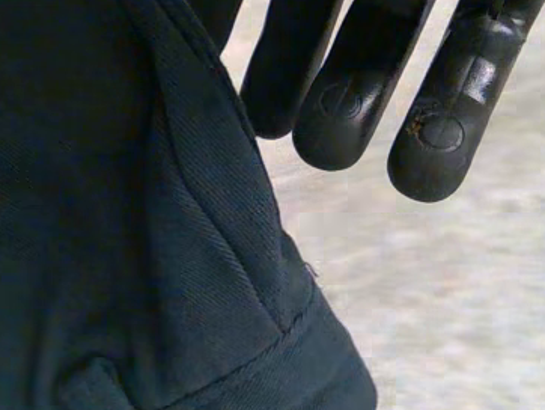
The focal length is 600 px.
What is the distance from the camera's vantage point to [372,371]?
0.546 meters

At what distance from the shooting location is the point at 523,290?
51.9 cm

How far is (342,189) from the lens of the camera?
60.1cm

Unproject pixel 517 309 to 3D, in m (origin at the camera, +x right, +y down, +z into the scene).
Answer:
(0.208, 0.089, 0.516)

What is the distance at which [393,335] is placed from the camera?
21.54 inches

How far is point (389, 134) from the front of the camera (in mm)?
599

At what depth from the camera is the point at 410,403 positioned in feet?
1.732

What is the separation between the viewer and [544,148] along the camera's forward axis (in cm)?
54.3

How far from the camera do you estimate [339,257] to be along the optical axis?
58.4 centimetres

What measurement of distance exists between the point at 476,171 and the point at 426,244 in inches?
3.26

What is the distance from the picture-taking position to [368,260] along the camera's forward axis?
573 mm

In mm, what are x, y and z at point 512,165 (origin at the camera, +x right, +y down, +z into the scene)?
(218, -37, 548)

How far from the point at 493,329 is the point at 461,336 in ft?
0.088

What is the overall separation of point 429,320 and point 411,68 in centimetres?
25.2

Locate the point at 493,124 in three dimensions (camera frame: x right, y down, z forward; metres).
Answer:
(0.207, -0.076, 0.565)
